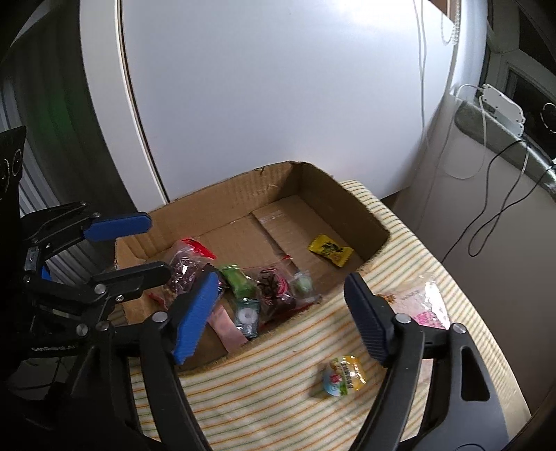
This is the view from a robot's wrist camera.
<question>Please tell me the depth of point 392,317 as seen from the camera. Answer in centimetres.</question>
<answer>7.3 centimetres</answer>
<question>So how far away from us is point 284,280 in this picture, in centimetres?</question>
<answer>19.8 centimetres</answer>
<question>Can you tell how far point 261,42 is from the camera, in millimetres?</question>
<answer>164 millimetres</answer>
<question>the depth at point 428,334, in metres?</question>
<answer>0.061 metres</answer>
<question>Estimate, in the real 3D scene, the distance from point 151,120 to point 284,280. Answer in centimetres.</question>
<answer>20.7 centimetres</answer>
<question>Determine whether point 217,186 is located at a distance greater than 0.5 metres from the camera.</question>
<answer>nope</answer>
